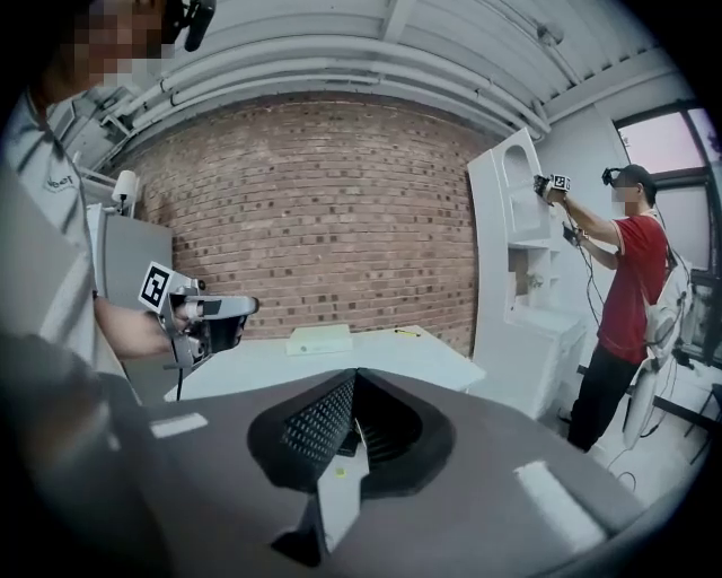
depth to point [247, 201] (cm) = 86
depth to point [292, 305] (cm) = 98
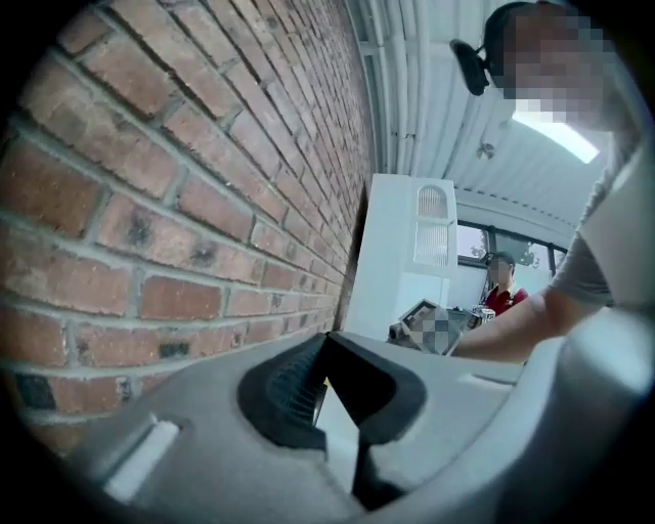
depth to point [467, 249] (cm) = 197
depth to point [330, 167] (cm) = 46
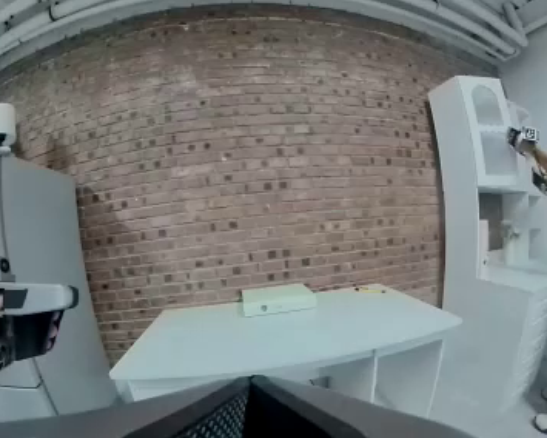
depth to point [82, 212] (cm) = 104
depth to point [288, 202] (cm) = 123
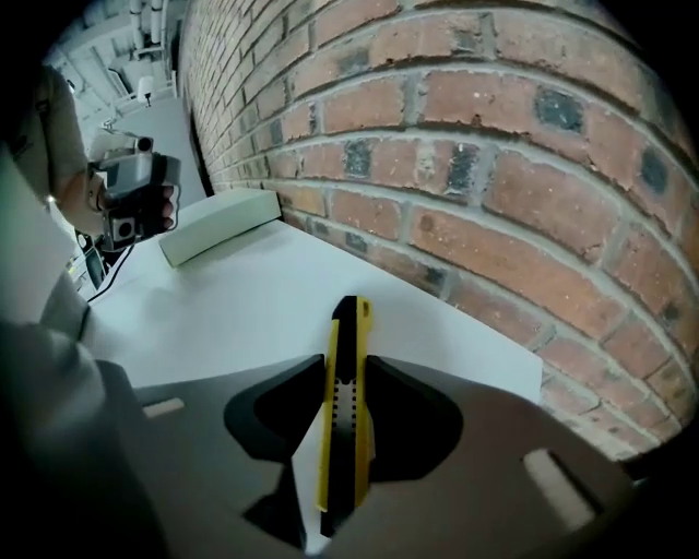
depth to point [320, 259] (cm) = 22
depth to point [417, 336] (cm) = 13
